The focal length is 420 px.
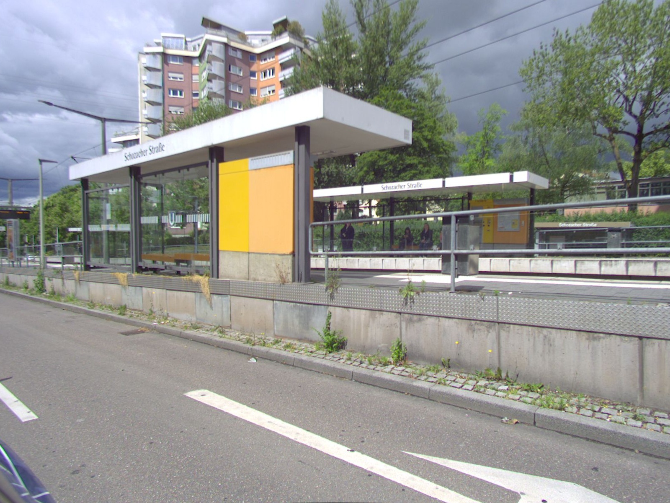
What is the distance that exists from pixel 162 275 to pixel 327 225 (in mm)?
5470

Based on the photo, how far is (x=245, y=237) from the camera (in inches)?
282

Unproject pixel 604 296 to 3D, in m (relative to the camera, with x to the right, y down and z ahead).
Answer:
(2.54, 0.41, 3.93)

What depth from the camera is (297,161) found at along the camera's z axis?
622 cm

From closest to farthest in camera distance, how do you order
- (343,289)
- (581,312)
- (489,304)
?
(581,312) < (489,304) < (343,289)

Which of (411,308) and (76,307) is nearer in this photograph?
(411,308)

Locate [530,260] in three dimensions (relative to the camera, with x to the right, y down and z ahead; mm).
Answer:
(5778, 266, 12315)

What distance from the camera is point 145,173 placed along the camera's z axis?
36.6 feet

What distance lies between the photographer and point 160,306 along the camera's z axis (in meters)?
8.91

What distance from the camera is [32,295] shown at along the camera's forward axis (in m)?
15.0

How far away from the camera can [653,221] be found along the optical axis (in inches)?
788

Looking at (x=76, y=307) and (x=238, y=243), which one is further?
(x=76, y=307)

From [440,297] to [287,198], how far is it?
2.91 meters

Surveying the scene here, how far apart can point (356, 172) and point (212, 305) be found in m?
30.1

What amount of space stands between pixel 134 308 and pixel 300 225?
604 cm

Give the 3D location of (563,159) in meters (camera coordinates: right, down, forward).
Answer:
(17.15, -6.67, 31.20)

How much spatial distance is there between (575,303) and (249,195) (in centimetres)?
511

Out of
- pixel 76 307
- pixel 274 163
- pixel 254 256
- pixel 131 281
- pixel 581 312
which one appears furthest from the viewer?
pixel 76 307

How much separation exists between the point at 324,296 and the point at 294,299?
628 millimetres

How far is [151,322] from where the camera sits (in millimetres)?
8633

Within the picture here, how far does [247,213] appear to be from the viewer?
7091 millimetres

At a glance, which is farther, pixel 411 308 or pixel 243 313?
pixel 243 313

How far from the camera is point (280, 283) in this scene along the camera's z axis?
6.52m
